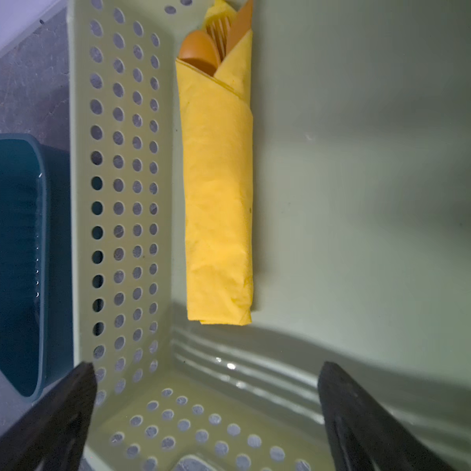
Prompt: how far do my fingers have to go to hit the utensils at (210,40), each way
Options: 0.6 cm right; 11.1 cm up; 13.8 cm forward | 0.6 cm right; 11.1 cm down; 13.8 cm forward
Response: 0.6 cm right; 11.1 cm up; 13.8 cm forward

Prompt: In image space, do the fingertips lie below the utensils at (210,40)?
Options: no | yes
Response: yes

